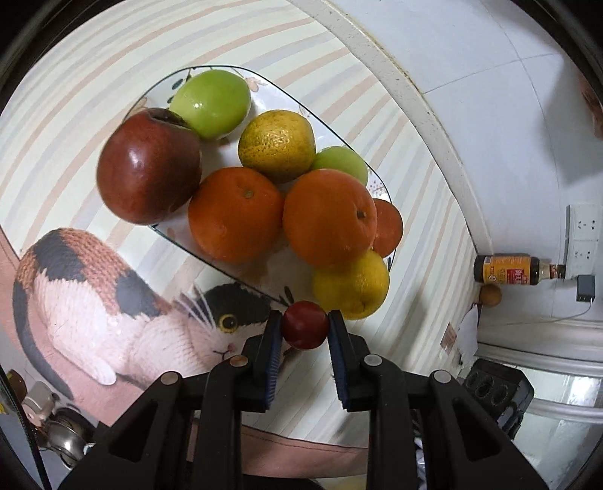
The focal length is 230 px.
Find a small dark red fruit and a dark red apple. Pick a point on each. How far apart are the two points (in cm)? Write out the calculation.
Small dark red fruit: pixel (305, 325), depth: about 11.0 cm
Dark red apple: pixel (149, 168), depth: about 8.2 cm
Gap across the image: about 10.2 cm
Depth gap = 11.0 - 8.2 = 2.8 cm
Straight-line distance = sqrt(gap across the image^2 + depth gap^2) = sqrt(10.2^2 + 2.8^2) = 10.6 cm
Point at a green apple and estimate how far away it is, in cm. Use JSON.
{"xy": [211, 103], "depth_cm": 11.5}
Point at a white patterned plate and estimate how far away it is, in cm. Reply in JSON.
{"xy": [158, 94], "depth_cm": 12.1}
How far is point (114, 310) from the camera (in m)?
0.132
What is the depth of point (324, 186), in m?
0.122
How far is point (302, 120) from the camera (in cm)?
14.3
